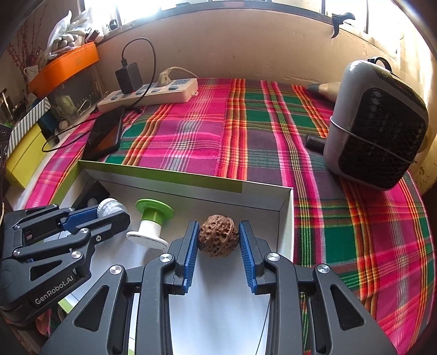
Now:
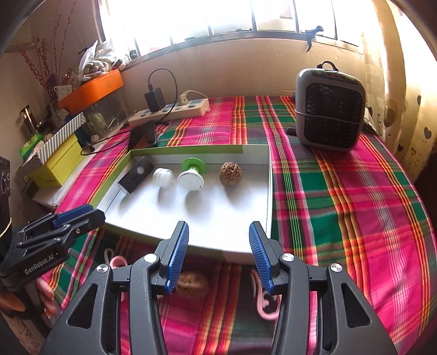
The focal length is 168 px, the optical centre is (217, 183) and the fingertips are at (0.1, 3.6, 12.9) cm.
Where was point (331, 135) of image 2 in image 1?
[372, 168]
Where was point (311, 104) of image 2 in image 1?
[360, 121]
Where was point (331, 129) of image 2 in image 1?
[375, 160]
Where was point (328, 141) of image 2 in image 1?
[366, 176]
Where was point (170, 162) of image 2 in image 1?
[128, 184]
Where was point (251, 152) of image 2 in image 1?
[254, 192]
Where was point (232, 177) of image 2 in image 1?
[220, 250]
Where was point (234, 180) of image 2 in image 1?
[224, 253]
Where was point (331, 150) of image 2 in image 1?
[365, 186]
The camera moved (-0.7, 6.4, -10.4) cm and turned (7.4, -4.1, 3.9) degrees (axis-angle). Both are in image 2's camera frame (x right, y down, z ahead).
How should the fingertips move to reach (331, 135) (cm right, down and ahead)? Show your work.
Same point in image 1: (372, 168)
Lens distortion: too large to triangulate
Depth ~ 21.0 cm
Right of the camera ~ 17.7 cm
Down from the camera ~ -7.5 cm
From the fingertips = (right, down, depth) - fingertips = (17.7, -7.5, 21.0) - (0.1, 3.6, 12.9) = (17.6, -11.1, 8.1) cm
Between the fingers? no
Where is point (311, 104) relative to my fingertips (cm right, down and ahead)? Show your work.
Same point in image 1: (360, 121)
Lens distortion: too large to triangulate
Depth ~ 19.9 cm
Right of the camera ~ 13.8 cm
Down from the camera ~ -11.5 cm
From the fingertips = (right, down, depth) - fingertips = (13.8, -11.5, 19.9) - (0.1, 3.6, 12.9) = (13.7, -15.1, 7.0) cm
Between the fingers? no
